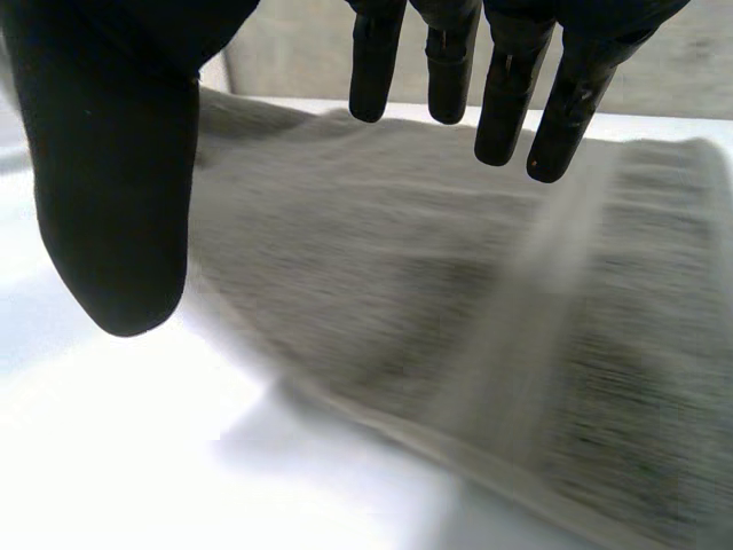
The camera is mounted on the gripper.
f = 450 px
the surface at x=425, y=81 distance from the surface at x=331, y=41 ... 0.187 m.
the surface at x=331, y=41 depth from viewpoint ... 0.754 m.
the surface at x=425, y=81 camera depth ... 0.691 m.
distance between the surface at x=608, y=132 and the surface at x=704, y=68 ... 0.132 m.
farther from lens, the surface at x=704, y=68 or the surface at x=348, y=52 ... The surface at x=348, y=52.
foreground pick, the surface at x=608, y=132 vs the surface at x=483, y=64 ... The surface at x=608, y=132.
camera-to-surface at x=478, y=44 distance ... 0.623 m.
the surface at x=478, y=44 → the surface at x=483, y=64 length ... 0.028 m.
